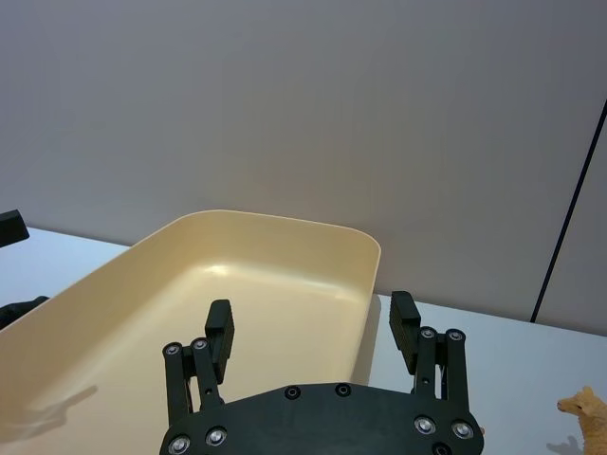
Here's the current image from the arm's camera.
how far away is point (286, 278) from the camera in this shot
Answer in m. 0.466 meters, roughly.
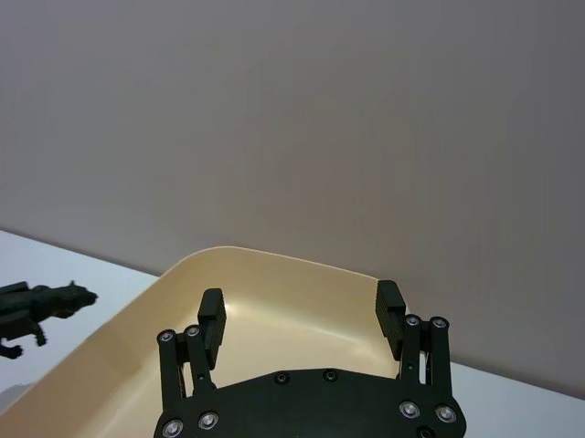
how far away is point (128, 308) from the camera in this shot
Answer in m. 0.329 meters, roughly.
